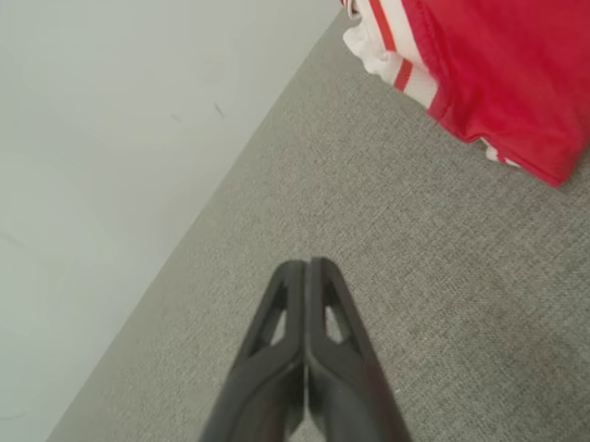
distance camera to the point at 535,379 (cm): 14.1
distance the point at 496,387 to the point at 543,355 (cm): 1.6
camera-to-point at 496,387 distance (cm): 14.8
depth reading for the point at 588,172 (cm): 15.7
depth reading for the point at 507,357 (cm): 15.0
